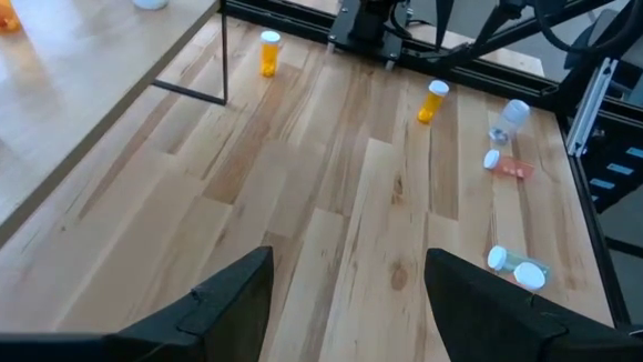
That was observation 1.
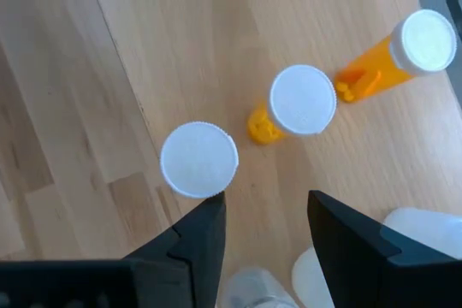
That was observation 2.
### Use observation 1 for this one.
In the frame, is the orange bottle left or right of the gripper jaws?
left

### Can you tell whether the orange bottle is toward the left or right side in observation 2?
right

